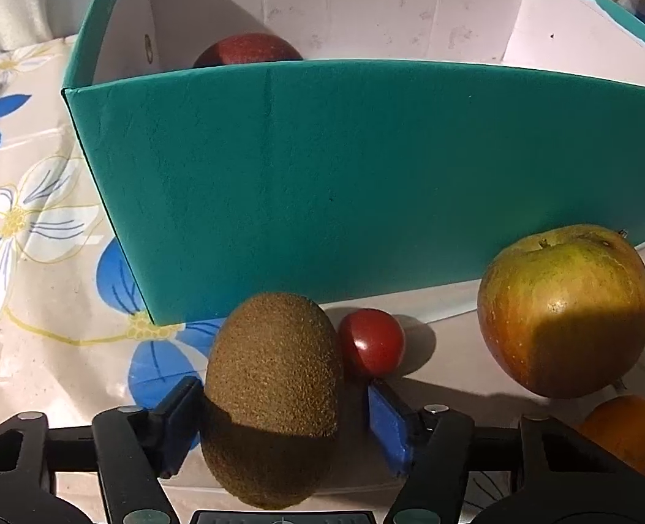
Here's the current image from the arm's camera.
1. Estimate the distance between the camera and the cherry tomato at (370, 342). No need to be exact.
0.15m
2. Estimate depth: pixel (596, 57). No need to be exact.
0.24m
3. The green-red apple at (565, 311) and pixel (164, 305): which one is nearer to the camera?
The green-red apple at (565, 311)
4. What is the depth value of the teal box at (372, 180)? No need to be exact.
0.14m
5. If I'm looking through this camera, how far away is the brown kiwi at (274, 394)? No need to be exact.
0.12m
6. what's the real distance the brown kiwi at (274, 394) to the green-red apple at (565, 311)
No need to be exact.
0.09m
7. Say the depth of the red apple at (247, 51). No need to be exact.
0.19m
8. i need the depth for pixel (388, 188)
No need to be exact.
0.14m
